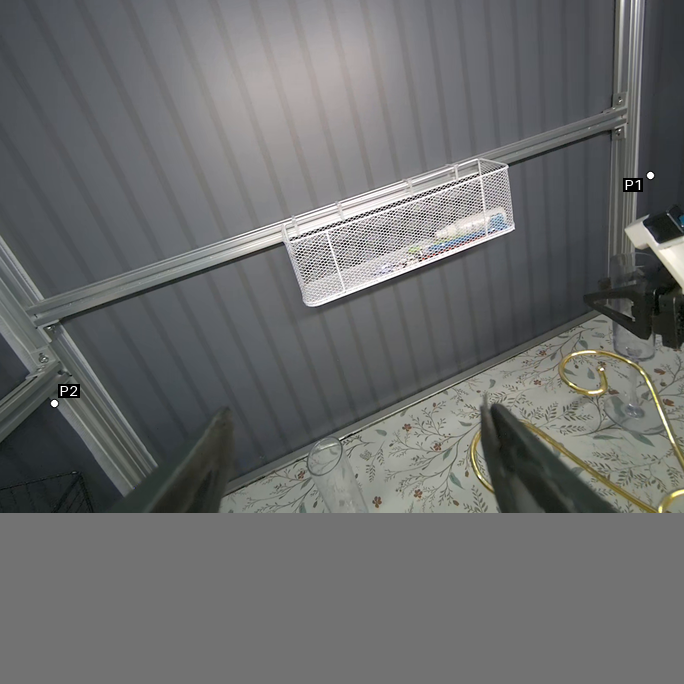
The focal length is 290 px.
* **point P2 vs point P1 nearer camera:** Point P2.
